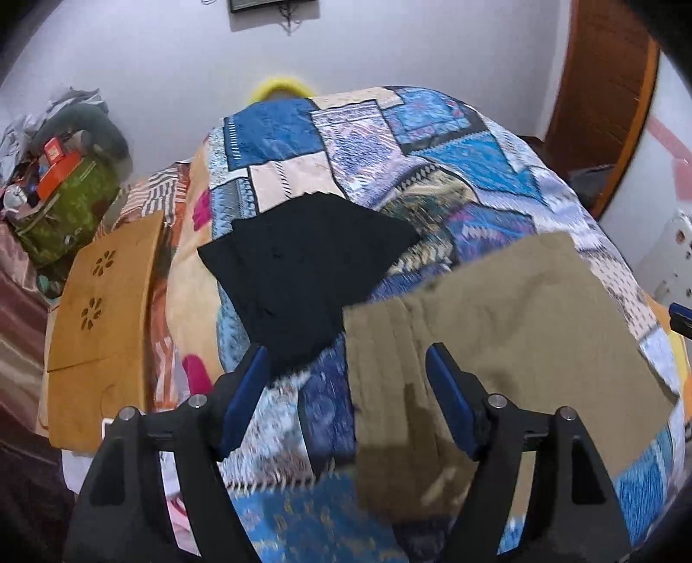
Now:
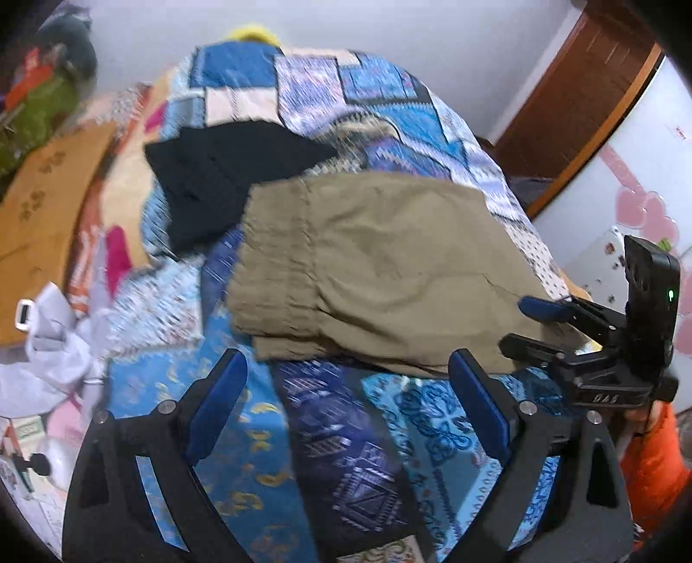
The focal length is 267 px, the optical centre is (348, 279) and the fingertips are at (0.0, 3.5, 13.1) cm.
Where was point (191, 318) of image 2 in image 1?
[298, 457]
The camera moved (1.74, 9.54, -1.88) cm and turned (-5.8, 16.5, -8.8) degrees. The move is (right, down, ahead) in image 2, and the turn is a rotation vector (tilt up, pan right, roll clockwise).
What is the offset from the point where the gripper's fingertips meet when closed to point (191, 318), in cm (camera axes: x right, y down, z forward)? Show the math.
Match in image 1: (298, 457)
Lens distortion: too large to triangulate
Depth by eye ≈ 20.8 cm
Right of the camera ≈ -14.0 cm
Down from the camera ≈ 3.5 cm
From the fingertips = (right, down, depth) - fingertips = (-14.0, 3.5, 20.8) - (0.0, 3.5, 13.1) = (-14.0, 0.0, 7.7) cm
Is that point where the fingertips would close? no
